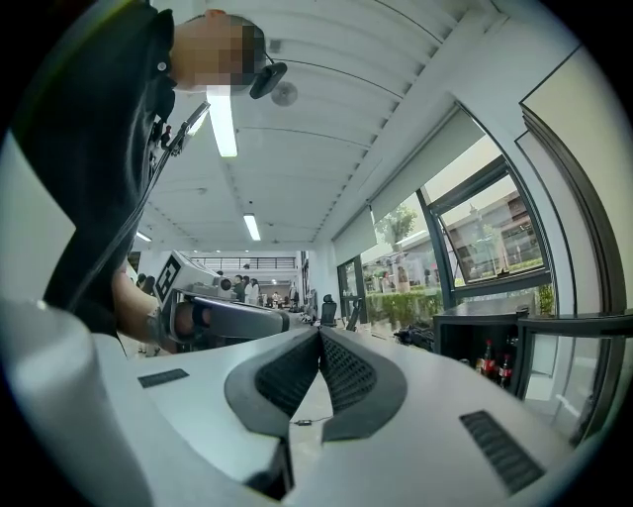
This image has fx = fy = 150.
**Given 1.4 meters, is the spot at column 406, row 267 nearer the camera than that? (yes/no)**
No.

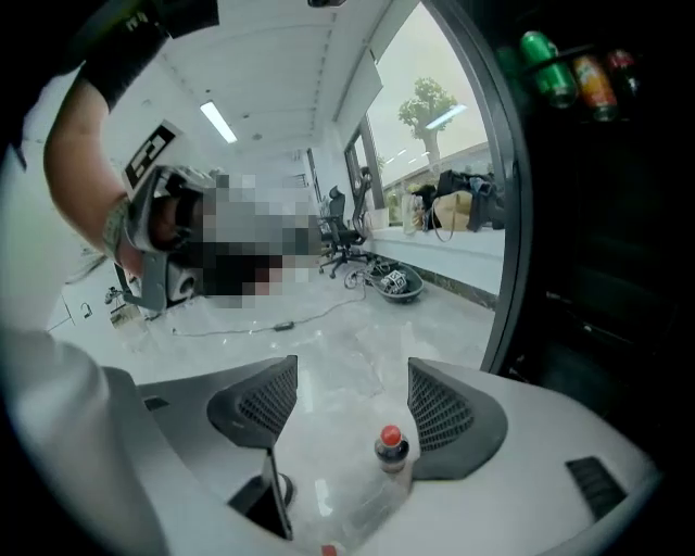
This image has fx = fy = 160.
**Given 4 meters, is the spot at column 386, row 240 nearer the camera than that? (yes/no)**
Yes.

